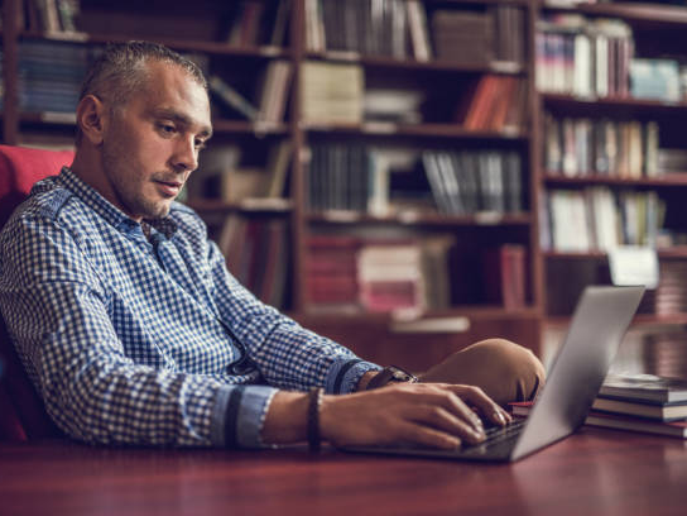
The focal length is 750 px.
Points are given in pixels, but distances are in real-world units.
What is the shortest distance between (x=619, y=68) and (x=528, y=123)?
55cm

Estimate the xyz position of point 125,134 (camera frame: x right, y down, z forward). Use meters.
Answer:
(-0.40, -0.23, 1.37)

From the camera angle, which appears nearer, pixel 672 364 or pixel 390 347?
pixel 390 347

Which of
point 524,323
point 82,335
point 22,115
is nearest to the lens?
point 82,335

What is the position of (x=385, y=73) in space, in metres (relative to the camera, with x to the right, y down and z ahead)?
(0.19, -0.82, 3.34)

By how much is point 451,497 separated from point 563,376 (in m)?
0.22

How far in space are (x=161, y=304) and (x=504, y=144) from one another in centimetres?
233

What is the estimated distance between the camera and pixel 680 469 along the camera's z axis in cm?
73

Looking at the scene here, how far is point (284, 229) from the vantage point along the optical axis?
9.69 ft

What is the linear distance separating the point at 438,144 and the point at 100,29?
1.51m

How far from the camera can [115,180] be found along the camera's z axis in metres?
1.38

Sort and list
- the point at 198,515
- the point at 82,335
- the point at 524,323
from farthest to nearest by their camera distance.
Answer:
the point at 524,323 > the point at 82,335 > the point at 198,515

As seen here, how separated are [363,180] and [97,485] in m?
2.39

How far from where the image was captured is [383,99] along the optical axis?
335 cm

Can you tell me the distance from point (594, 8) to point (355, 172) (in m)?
1.36

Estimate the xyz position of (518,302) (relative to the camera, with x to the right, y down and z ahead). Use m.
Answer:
(0.74, 0.19, 3.19)

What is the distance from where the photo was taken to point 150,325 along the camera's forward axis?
4.25 ft

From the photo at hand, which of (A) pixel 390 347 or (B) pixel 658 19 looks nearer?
(A) pixel 390 347

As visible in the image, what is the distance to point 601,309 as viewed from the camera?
2.55 feet

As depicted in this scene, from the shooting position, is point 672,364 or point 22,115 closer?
point 22,115

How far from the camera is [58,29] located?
8.76 feet

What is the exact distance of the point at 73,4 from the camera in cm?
281

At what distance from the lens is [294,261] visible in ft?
9.56
